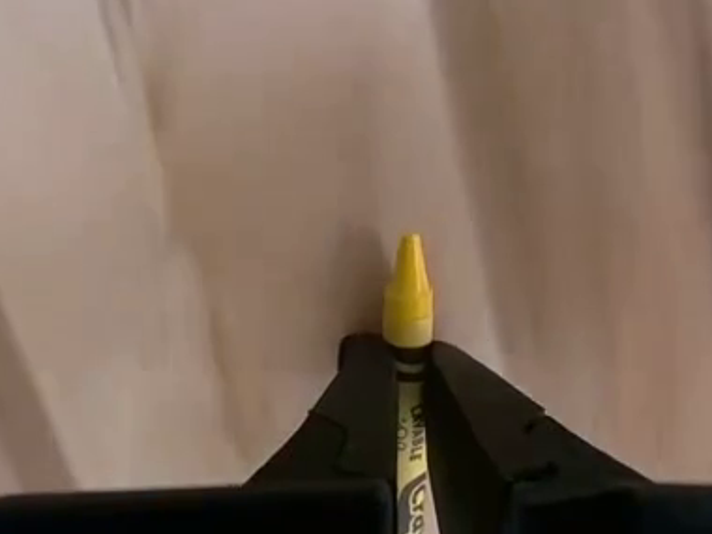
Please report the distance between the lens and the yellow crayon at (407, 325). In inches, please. approximately 4.0 in
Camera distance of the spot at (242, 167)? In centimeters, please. approximately 10.3 cm
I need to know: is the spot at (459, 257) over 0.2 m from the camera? no
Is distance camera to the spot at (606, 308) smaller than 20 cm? yes
